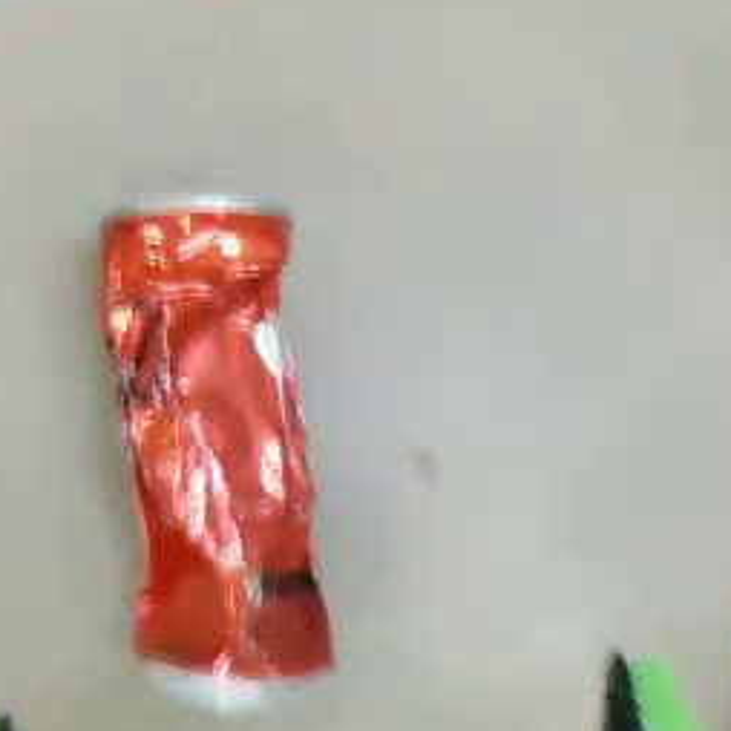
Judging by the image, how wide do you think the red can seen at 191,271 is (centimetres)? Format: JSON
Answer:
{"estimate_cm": 4.2}
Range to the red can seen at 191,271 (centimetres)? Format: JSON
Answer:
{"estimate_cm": 24.3}
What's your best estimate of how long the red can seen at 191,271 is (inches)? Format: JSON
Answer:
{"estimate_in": 4.8}
